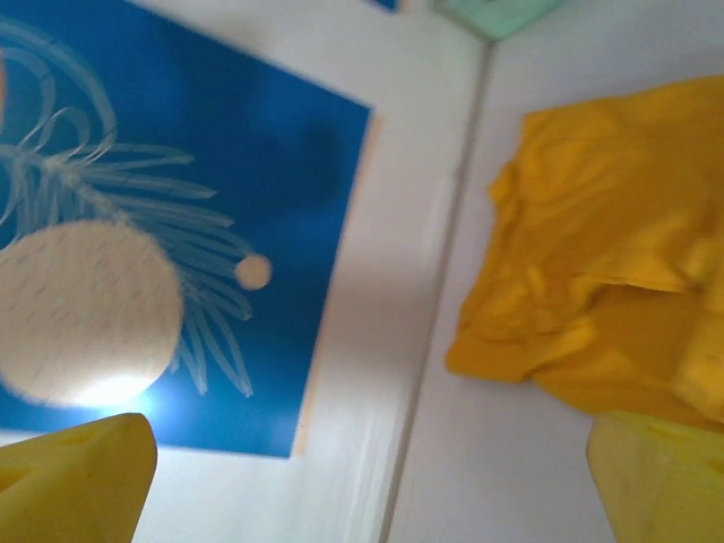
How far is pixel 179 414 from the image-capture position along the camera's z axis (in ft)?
1.437

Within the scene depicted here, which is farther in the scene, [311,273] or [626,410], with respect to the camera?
[311,273]

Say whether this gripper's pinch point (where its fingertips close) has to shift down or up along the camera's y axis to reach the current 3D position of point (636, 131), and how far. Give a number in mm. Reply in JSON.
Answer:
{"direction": "up", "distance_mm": 140}

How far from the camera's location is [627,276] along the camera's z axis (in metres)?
0.292

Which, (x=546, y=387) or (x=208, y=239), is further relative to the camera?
(x=208, y=239)

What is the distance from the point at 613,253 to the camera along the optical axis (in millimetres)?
305

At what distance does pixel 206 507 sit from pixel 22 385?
0.679ft

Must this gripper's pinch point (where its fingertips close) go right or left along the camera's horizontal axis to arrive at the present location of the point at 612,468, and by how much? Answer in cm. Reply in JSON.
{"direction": "right", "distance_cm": 4.7}

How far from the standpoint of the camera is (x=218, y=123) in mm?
459

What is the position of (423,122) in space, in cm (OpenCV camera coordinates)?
(7.6, -18.6, 55.6)

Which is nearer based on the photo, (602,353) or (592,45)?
(602,353)

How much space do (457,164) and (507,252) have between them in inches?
7.41

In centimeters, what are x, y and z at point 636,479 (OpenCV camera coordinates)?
(4.9, 3.7, 7.9)

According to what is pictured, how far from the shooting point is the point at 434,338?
517 millimetres

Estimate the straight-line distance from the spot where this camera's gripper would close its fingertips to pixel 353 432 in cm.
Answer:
44.6

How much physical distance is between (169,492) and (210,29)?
0.469 m

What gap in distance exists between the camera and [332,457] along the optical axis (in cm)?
50.1

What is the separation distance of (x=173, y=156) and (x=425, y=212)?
0.293m

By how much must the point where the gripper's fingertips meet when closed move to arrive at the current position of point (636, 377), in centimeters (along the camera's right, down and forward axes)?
(18.0, 3.6, 20.0)

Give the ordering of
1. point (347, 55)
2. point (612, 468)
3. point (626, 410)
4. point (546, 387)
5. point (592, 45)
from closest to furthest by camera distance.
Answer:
point (612, 468) < point (626, 410) < point (546, 387) < point (592, 45) < point (347, 55)

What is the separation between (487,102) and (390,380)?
35.9 cm

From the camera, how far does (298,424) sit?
0.487 metres

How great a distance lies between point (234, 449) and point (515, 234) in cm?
35.7

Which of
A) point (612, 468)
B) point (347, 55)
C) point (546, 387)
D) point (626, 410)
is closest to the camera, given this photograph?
point (612, 468)

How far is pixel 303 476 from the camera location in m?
0.488

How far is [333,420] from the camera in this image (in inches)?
19.79

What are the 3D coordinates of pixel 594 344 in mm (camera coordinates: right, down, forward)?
(169, 54, 323)
